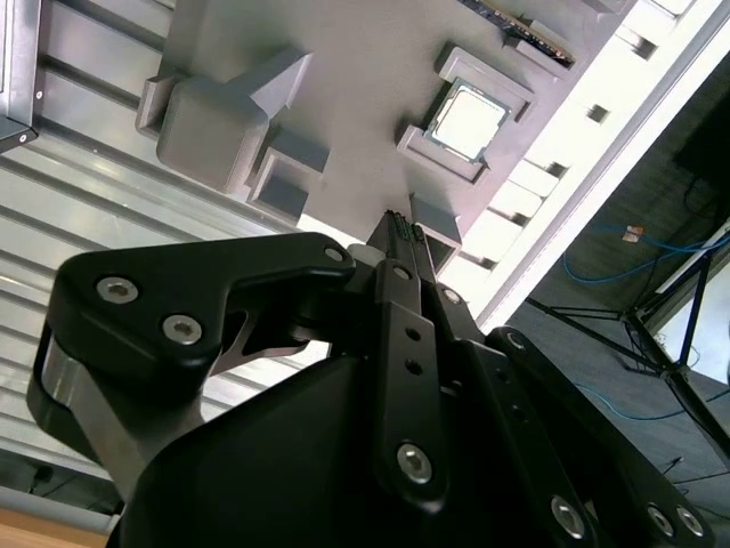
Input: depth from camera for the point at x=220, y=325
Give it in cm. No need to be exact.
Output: The depth of the point at x=220, y=325 is 8 cm.
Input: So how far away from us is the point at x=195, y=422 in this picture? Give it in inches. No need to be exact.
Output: In camera coordinates, the point at x=195, y=422 has a depth of 3 in.
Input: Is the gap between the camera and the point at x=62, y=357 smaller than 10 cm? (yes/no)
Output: yes
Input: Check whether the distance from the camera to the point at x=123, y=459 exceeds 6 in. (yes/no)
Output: no
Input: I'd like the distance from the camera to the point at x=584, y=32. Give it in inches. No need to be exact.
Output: Measured from the camera, the point at x=584, y=32 is 10 in away.
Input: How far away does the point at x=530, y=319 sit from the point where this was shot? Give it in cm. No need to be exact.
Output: The camera sees the point at x=530, y=319 at a depth of 142 cm.
